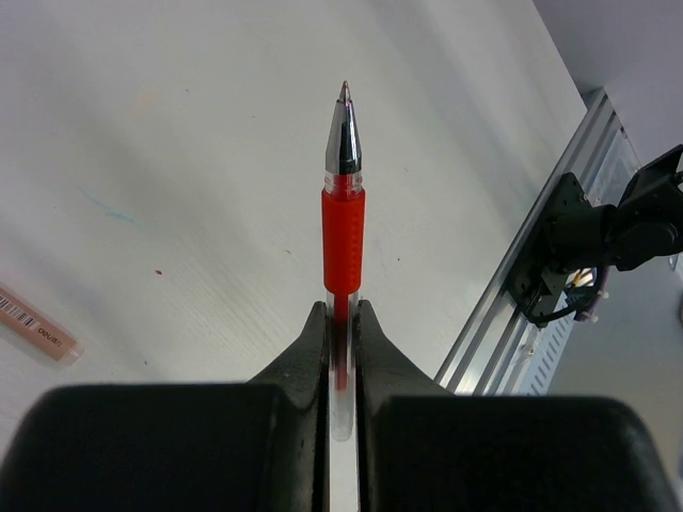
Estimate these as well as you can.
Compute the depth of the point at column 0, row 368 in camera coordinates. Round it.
19 cm.
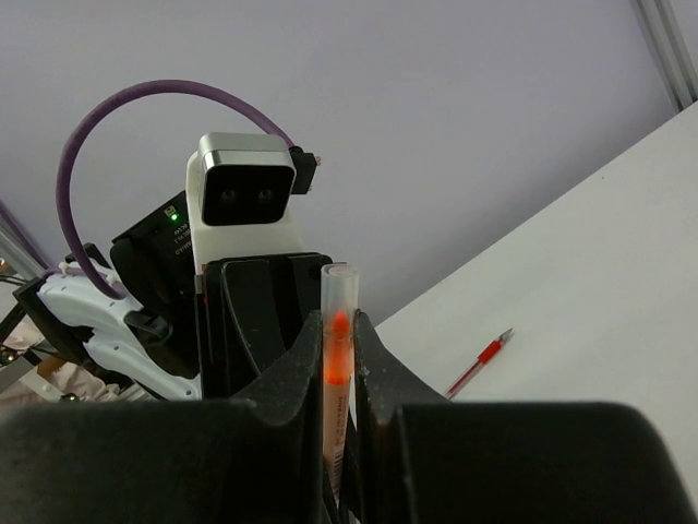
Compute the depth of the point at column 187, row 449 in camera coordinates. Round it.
3 cm.
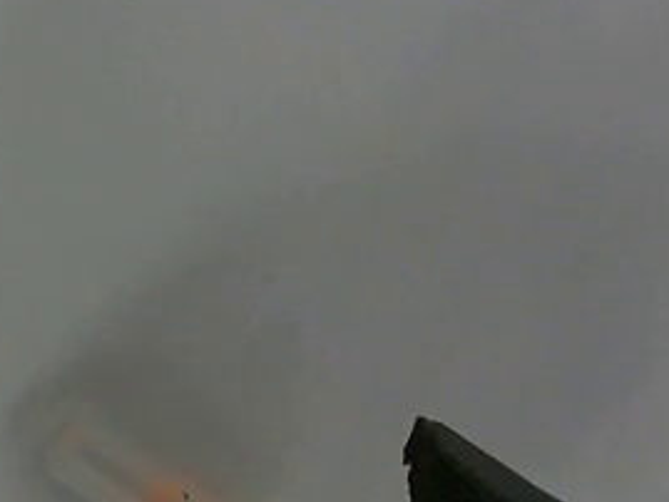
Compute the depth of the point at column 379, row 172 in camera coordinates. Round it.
18 cm.
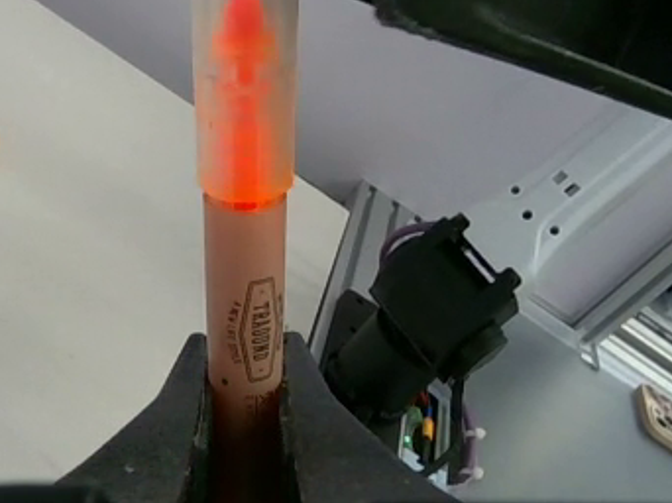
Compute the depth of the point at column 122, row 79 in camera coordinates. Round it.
70 cm.
